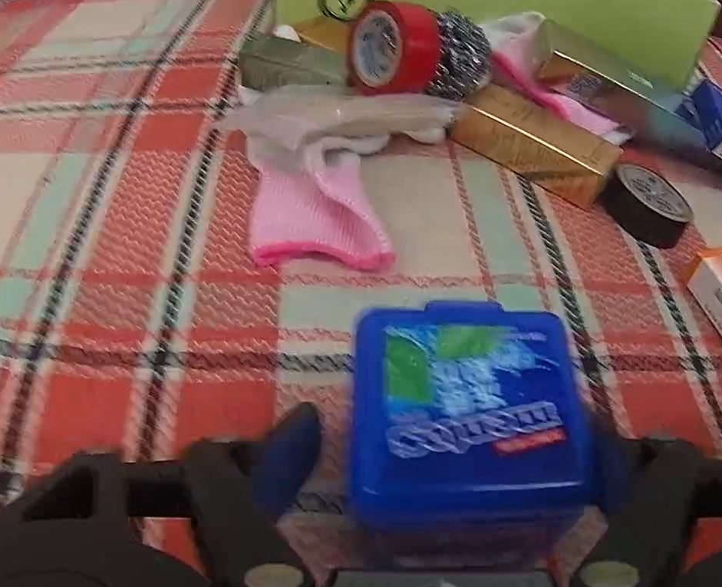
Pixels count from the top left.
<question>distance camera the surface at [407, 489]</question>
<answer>4.5 inches from the camera.</answer>
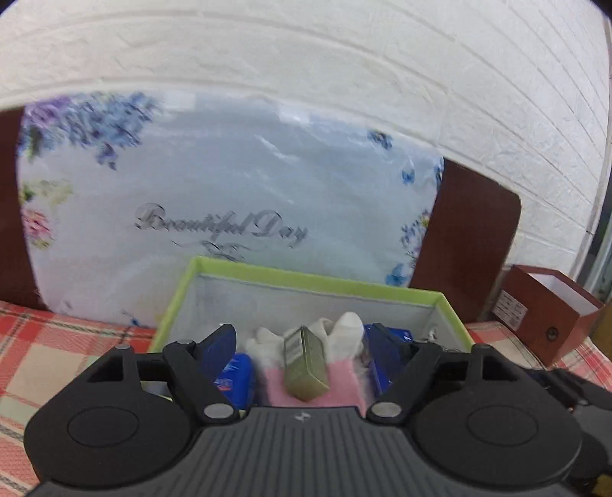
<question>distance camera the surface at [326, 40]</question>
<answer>9.0 inches from the camera.</answer>
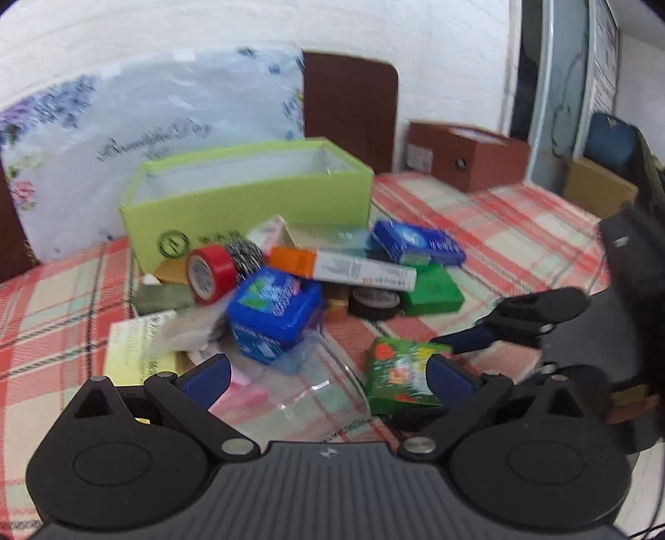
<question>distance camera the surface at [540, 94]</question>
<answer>30.9 inches from the camera.</answer>
